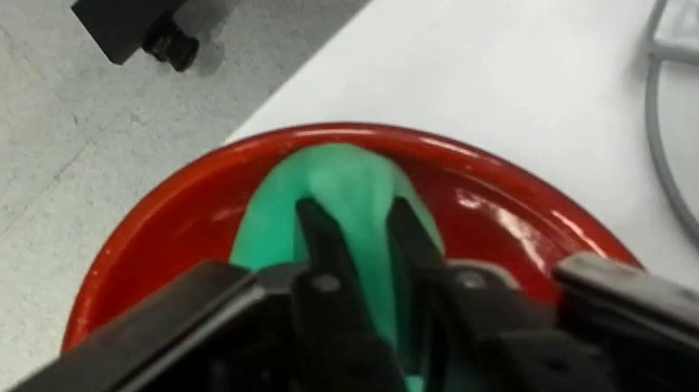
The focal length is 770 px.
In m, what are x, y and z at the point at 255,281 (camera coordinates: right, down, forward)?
(-0.016, 0.014, 0.128)

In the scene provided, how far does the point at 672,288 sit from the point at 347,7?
2.025 ft

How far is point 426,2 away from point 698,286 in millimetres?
116

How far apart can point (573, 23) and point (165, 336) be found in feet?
0.595

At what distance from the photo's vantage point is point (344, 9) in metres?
0.716

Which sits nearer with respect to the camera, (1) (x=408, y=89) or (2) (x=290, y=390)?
(2) (x=290, y=390)

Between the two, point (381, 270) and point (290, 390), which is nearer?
point (290, 390)

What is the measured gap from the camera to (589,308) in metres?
0.128

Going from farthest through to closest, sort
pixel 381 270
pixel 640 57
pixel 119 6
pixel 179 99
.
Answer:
pixel 179 99 > pixel 119 6 > pixel 640 57 > pixel 381 270

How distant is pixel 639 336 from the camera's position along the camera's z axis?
121 millimetres

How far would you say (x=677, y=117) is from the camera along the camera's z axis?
0.771 ft

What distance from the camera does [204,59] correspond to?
746mm

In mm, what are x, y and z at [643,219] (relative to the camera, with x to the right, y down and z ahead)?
(85, 7, 243)

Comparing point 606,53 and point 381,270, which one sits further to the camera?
point 606,53

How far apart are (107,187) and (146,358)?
0.708 m

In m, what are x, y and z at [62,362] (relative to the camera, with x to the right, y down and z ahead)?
(-0.039, 0.023, 0.101)

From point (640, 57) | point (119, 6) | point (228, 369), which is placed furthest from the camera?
point (119, 6)

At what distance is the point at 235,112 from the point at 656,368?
0.651 meters

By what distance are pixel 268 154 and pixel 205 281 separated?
0.275 ft

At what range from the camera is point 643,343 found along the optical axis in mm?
121

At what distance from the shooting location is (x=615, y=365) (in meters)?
0.124

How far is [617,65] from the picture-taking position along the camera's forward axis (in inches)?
9.60

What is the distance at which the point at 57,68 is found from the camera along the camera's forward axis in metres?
0.779
